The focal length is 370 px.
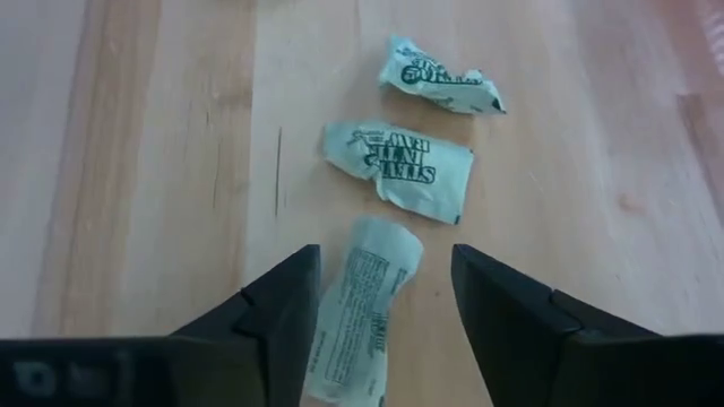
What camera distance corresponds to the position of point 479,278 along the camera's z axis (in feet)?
0.290

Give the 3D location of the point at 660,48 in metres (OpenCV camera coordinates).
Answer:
(0.132, -0.068, 0.161)

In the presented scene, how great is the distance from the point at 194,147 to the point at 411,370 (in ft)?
0.373

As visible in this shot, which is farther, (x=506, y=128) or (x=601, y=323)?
(x=506, y=128)

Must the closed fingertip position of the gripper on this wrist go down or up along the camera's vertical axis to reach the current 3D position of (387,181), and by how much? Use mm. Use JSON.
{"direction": "up", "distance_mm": 26}

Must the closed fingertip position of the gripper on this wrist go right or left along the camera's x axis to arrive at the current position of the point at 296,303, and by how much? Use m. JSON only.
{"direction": "left", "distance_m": 0.024}

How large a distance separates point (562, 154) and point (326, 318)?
11.0 cm

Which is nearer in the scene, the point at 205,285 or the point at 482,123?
the point at 205,285

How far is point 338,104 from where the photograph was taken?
0.493 ft

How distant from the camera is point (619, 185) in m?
0.141

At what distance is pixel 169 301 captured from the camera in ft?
0.412

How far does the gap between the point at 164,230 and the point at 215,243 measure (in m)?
0.020

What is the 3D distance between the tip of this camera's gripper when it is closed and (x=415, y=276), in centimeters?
2.3

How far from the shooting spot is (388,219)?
0.135 m

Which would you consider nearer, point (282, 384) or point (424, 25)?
point (282, 384)

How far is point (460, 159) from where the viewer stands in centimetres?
13.9

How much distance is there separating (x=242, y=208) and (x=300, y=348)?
0.068 metres

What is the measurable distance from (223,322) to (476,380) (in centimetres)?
9.1

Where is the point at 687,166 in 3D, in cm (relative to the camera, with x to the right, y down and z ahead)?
(12.8, -1.4, 14.3)

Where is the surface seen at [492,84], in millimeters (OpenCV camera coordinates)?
(51, -45, 141)

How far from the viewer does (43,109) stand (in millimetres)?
148

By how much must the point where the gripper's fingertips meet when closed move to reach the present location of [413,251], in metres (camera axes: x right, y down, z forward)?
(0.008, -0.002, 0.016)

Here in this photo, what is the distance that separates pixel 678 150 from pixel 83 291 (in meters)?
0.229

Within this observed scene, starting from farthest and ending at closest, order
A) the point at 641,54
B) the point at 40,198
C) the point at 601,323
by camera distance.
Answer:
the point at 641,54 > the point at 40,198 > the point at 601,323

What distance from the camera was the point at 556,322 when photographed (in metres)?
0.063

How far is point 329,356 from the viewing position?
116 mm

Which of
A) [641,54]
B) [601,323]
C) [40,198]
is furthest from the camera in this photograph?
[641,54]
